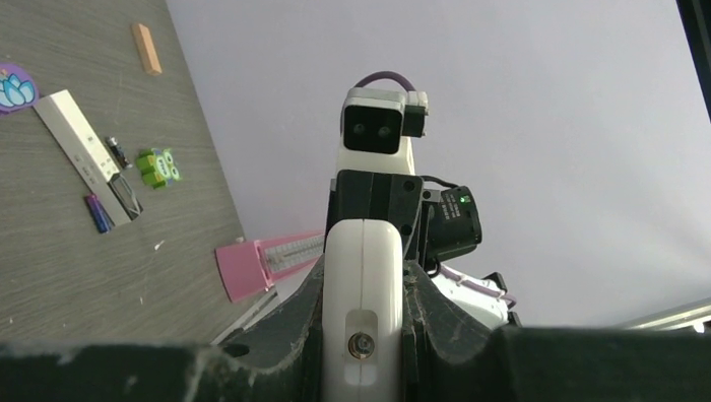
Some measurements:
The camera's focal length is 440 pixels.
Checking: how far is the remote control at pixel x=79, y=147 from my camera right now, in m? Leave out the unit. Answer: 0.475
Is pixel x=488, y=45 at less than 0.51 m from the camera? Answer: No
